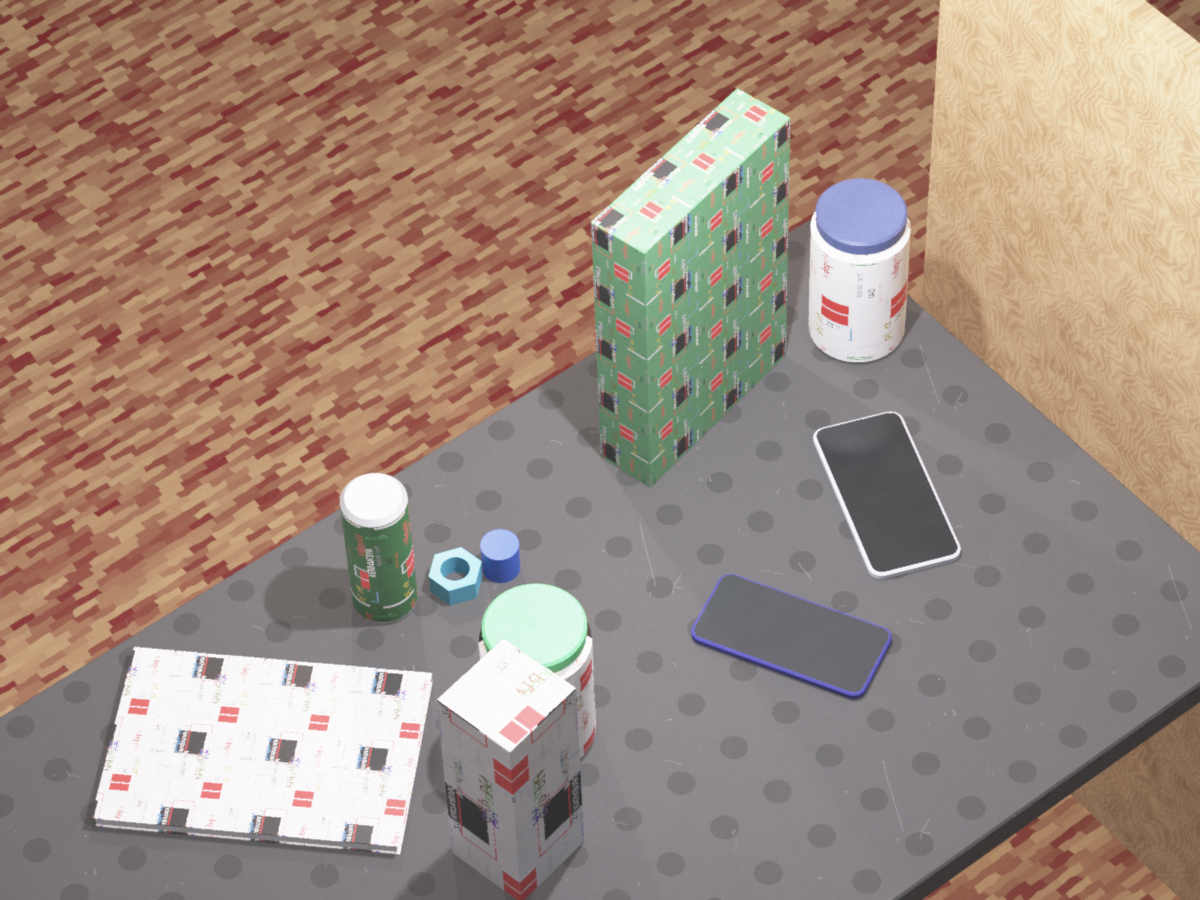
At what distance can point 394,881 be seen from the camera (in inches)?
114.52

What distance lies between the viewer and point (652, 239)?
2926 mm

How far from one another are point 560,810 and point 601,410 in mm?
397

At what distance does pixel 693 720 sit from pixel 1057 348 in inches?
24.02

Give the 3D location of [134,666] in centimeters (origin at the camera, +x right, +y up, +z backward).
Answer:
(-37.0, -17.2, -302.9)

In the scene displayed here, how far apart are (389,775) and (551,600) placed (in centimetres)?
19.7

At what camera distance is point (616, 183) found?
4391 mm

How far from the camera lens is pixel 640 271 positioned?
2.94 metres

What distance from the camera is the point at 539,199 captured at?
14.366 feet

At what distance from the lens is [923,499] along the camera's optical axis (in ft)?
10.23

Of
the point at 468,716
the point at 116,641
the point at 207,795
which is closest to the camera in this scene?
the point at 468,716

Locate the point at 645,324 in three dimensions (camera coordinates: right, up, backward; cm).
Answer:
(3.6, 9.8, -298.4)

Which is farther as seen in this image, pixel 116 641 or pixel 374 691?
pixel 116 641

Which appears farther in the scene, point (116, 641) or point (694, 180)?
point (116, 641)

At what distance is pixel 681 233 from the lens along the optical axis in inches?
116.24

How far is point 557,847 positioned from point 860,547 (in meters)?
0.39

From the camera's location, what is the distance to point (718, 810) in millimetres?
2942
